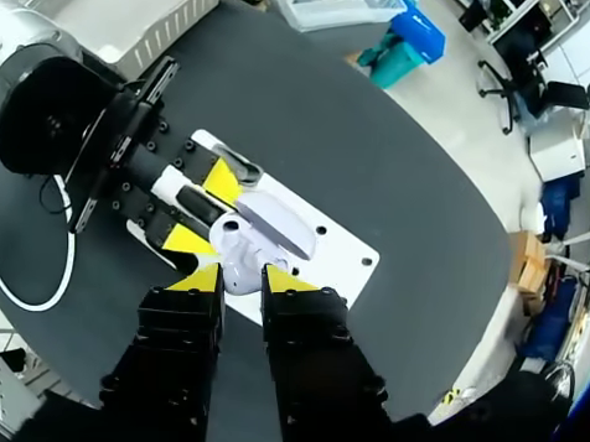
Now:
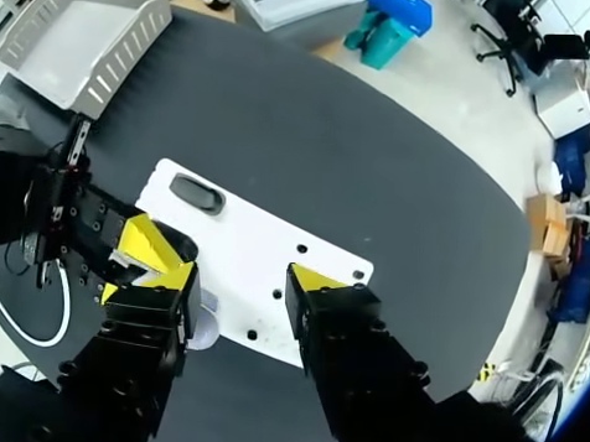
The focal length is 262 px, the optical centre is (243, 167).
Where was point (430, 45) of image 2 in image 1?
[436, 74]
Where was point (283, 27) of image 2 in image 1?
[313, 32]
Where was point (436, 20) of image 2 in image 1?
[447, 51]
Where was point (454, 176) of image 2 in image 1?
[453, 188]
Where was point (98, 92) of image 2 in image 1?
[141, 55]
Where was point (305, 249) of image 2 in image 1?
[324, 231]
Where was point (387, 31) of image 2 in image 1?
[399, 54]
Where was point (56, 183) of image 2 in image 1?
[137, 114]
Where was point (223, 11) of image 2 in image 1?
[256, 7]
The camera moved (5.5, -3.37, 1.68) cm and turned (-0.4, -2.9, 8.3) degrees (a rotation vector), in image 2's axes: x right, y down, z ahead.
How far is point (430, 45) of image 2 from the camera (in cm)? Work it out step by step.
Same point in image 1: (436, 74)
Lens distortion: too large to triangulate
Estimated depth ≈ 127.4 cm
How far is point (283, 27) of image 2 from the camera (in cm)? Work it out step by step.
Same point in image 1: (313, 32)
Lens distortion: too large to triangulate
Estimated depth ≈ 53.0 cm
